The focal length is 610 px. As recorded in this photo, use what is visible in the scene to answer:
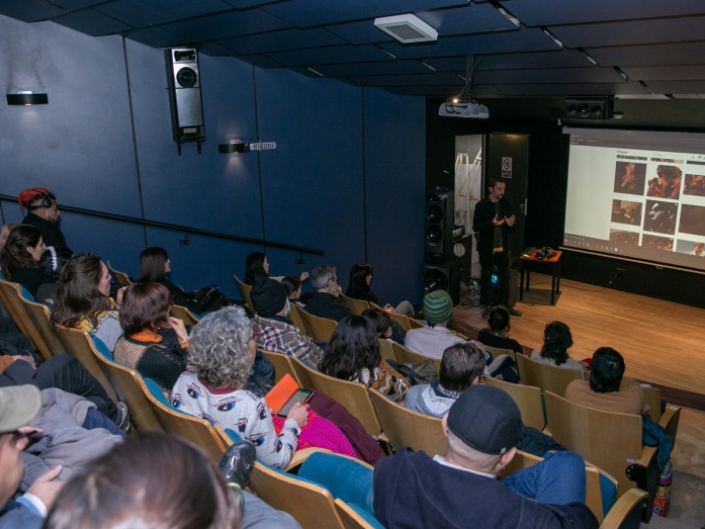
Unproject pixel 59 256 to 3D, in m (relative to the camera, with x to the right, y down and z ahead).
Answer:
(-2.20, -0.06, 4.66)

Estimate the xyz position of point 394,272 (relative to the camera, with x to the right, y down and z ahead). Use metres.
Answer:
(0.66, 0.13, 9.27)

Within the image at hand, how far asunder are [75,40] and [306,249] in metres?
3.44

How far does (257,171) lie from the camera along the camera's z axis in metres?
7.17

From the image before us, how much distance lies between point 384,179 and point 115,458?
813cm

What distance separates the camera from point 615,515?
2.40 m

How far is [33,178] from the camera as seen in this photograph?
213 inches

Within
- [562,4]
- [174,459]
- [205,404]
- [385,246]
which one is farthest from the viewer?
[385,246]

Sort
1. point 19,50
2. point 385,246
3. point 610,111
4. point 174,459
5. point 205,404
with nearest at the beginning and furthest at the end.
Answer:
point 174,459
point 205,404
point 19,50
point 610,111
point 385,246

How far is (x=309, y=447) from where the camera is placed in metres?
2.33

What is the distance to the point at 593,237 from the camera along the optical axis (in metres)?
10.3

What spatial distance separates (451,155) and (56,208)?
6.07m

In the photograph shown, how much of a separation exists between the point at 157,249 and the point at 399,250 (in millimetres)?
5086

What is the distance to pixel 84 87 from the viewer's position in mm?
5608

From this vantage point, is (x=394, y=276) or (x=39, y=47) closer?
(x=39, y=47)

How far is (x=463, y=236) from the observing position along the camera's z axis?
10.1 meters

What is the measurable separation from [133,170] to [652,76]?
15.8 ft

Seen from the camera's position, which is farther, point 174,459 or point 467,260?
point 467,260

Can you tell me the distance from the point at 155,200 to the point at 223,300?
58.5 inches

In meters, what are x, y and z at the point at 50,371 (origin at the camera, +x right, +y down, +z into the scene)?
(-1.16, 0.41, 2.37)

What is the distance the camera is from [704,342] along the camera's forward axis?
309 inches

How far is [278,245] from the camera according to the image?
7.42 meters

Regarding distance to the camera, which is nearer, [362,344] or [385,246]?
[362,344]
